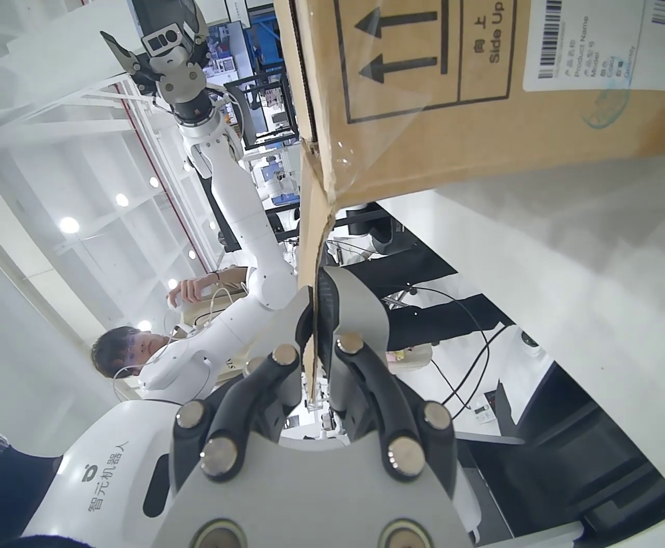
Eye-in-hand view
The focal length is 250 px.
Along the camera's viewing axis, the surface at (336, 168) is 8 cm out.
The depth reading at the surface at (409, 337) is 93 cm.
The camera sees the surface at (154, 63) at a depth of 32 cm.
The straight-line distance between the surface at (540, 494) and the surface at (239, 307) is 70 cm.
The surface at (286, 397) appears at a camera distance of 8 cm.
